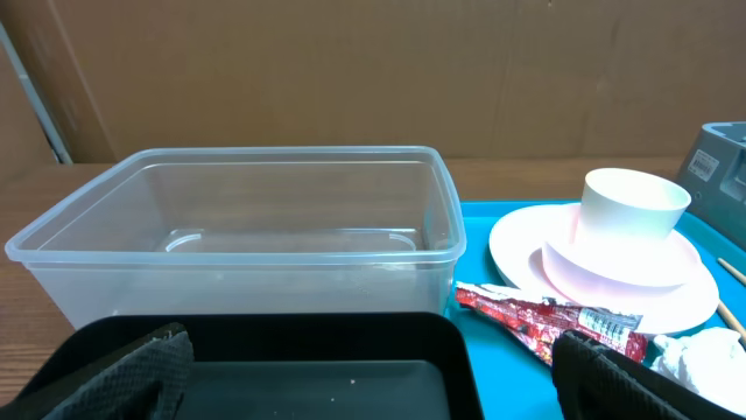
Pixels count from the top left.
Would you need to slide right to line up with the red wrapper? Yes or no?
yes
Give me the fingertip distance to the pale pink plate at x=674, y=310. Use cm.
30.2 centimetres
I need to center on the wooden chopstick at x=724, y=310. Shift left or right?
right
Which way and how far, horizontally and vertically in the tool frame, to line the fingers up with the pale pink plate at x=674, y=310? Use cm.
right: 23.0 centimetres; down: 12.2 centimetres
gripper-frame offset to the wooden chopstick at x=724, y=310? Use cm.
right: 28.8 centimetres; down: 13.7 centimetres; forward: 17.1 centimetres
